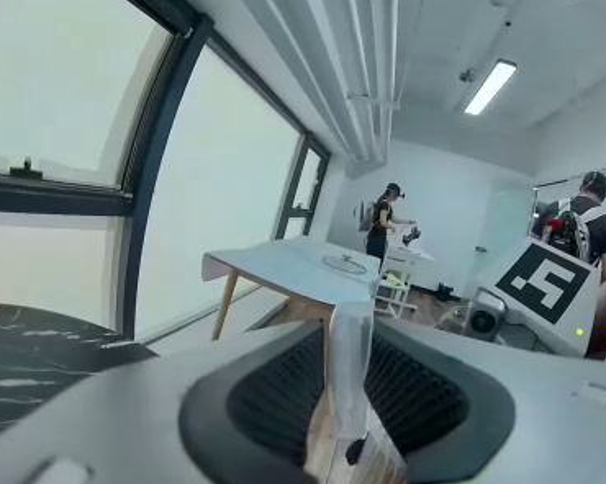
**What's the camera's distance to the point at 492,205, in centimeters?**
About 348.3 centimeters

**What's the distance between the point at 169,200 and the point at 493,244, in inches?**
About 180.1 inches

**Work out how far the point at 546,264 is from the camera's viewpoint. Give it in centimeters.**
About 12.9 centimeters

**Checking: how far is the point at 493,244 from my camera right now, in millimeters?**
About 3523 millimeters

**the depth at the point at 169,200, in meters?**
About 1.253 meters

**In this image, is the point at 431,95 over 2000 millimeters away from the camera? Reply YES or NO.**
YES

